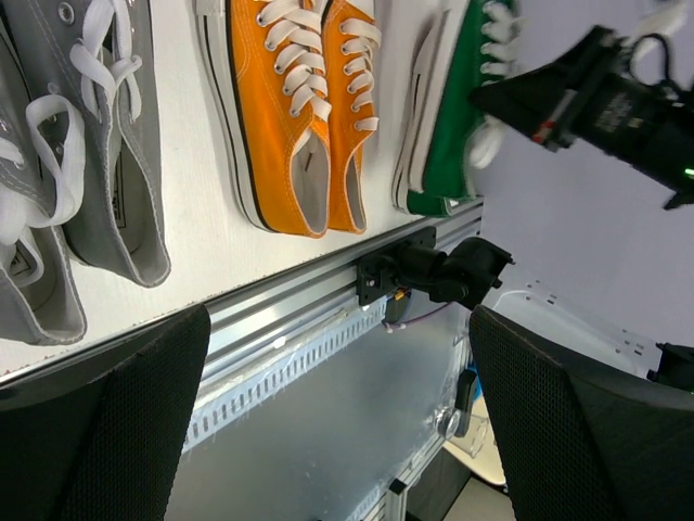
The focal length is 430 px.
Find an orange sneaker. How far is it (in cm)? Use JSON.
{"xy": [261, 43], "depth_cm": 31.0}
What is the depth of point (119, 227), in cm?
27.3
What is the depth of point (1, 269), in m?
0.21
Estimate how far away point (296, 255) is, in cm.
45.7
